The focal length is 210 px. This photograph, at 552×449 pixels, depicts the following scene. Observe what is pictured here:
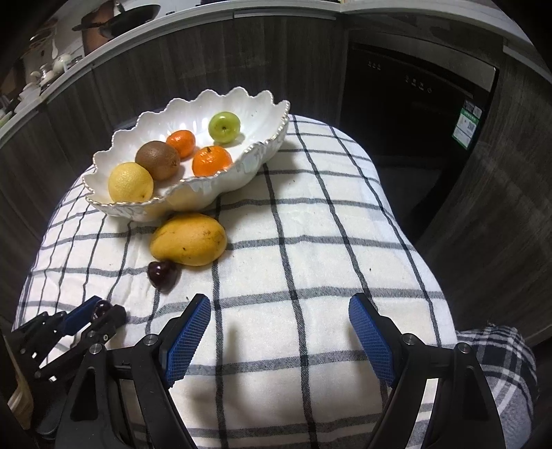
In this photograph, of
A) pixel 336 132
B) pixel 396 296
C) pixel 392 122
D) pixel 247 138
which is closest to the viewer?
pixel 396 296

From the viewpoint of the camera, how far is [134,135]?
0.267 m

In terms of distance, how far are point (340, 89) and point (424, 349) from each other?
91.0 centimetres

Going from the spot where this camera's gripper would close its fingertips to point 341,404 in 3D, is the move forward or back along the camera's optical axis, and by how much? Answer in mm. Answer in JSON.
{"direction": "back", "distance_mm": 19}

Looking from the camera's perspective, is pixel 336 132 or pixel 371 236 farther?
pixel 336 132

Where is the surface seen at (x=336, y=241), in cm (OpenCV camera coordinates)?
(5.3, 0.3, 19.3)

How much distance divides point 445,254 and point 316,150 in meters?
0.342

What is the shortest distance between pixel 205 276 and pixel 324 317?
0.344ft

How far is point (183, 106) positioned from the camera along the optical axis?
0.301 meters

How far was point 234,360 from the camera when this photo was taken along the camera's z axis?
0.134 metres

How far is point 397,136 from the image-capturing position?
505 mm

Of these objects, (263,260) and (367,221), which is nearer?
(263,260)

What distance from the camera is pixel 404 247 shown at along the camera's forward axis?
0.186 m

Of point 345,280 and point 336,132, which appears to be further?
point 336,132

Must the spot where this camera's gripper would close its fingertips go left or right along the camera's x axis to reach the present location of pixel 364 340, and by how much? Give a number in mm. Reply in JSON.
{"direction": "right", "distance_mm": 42}

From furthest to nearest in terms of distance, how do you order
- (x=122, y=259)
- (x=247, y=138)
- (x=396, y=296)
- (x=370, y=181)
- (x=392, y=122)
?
(x=392, y=122) > (x=247, y=138) > (x=370, y=181) > (x=122, y=259) > (x=396, y=296)

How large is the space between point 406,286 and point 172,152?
0.294m

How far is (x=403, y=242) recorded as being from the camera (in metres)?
0.190

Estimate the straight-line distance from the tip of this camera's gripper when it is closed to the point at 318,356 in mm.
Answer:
55

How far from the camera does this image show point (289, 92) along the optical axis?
0.685 meters

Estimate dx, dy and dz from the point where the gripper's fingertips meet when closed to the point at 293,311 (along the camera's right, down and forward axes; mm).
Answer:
(9, 19, 27)

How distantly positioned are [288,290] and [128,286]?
15.6cm

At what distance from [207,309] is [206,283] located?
0.061 m

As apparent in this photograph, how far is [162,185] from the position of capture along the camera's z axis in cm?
23.9

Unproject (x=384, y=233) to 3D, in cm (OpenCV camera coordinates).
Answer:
(10.7, -0.5, 19.7)

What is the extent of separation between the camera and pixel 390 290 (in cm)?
16.1

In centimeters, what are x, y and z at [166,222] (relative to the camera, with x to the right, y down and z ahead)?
(-10.3, -1.5, 17.6)
